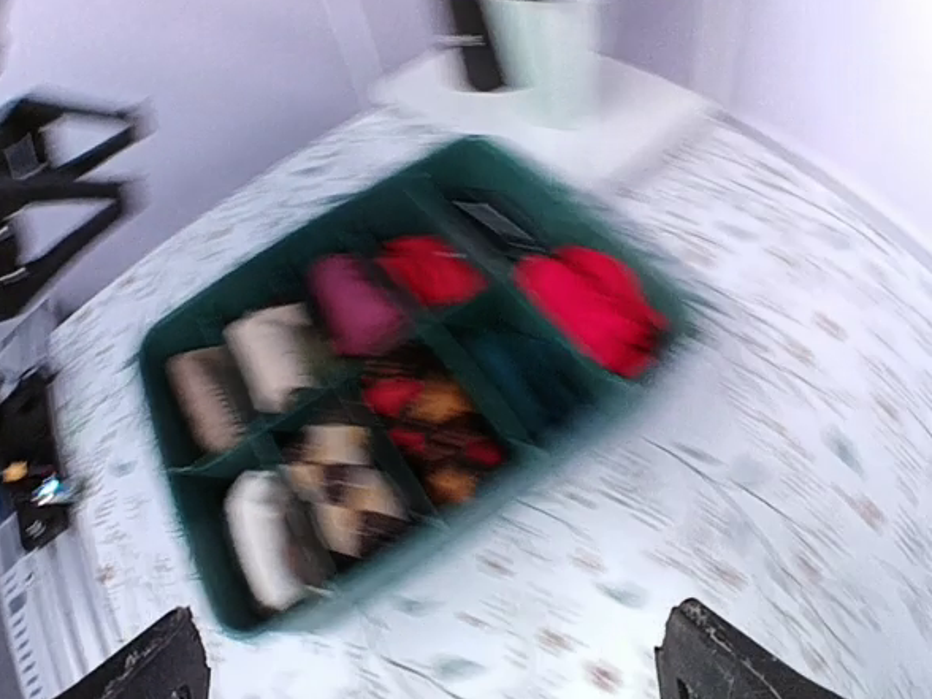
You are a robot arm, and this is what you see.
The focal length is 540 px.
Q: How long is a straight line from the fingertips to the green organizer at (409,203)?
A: The gap is 349 millimetres.
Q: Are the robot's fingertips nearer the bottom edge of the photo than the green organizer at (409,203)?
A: Yes.
